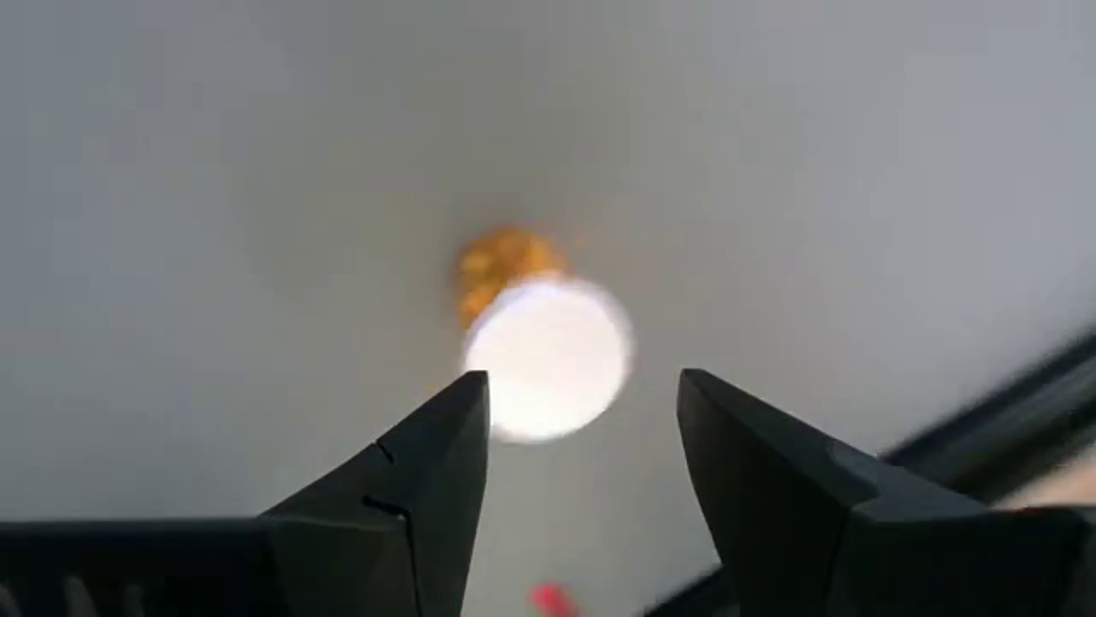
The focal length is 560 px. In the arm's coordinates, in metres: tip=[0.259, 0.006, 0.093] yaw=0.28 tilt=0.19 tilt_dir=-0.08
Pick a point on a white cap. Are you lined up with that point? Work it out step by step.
White cap: at (550, 335)
Spot straight below the gripper: (564, 339)
Error right in the image ≈ -0.004 m
Error up in the image ≈ 0.002 m
Image right, in the arm's axes = (cos(yaw), sin(yaw)) = (cos(0.28), sin(0.28)) = (0.961, 0.276)
Image up, in the arm's axes = (-sin(yaw), cos(yaw)) = (-0.276, 0.961)
Move = error right * image right + error up * image up = -0.004 * (0.961, 0.276) + 0.002 * (-0.276, 0.961) = (-0.004, 0.001) m
New position = tip + move = (0.259, 0.006) + (-0.004, 0.001) = (0.255, 0.007) m
Length of the move = sqrt((-0.004)^2 + 0.001^2) = 0.004 m
Lined up (within 0.02 m)? 0.004 < 0.02, so yes
